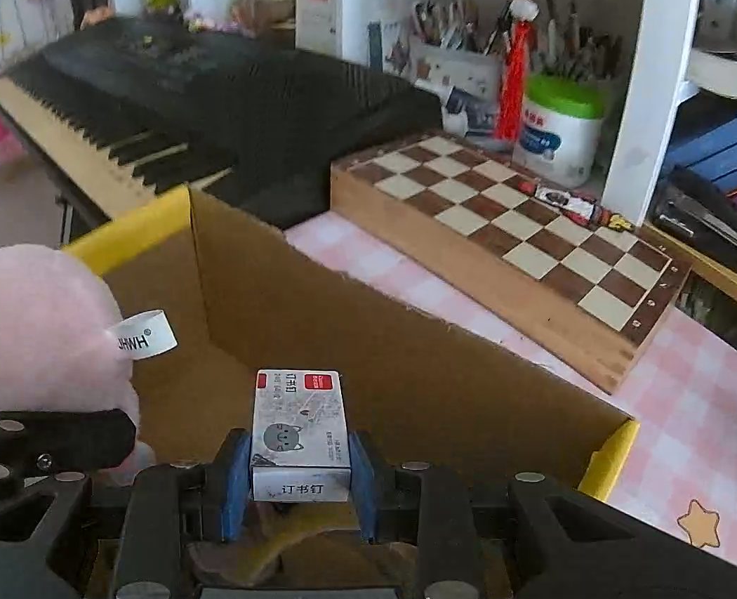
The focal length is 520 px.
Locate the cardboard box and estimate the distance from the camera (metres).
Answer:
(386,357), 0.222 metres

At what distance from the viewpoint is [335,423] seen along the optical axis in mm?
137

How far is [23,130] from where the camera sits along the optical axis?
2.038 feet

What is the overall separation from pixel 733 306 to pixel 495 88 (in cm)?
39.5

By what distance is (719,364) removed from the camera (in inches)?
13.88

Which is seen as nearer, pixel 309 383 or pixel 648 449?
pixel 309 383

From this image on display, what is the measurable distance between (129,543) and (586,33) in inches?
26.88

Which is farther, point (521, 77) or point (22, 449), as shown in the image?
point (521, 77)

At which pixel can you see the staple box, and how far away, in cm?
(301,433), 13.2 cm

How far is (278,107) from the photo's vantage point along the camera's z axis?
1.744ft

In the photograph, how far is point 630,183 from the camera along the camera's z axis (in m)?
0.394

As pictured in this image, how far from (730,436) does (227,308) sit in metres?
0.352

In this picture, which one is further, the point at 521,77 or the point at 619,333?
the point at 521,77

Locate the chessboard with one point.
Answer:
[512,222]

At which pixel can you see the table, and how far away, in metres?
(703, 383), 0.335 metres

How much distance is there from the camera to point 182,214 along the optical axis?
0.260 m

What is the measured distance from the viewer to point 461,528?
0.073 metres

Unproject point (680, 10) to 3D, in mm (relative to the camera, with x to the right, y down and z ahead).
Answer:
(237, -210, 293)

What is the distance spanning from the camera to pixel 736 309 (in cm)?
39.3

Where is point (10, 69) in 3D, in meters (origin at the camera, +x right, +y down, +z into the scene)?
(-0.747, -0.510, 0.855)

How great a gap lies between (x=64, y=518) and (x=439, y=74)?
2.197ft
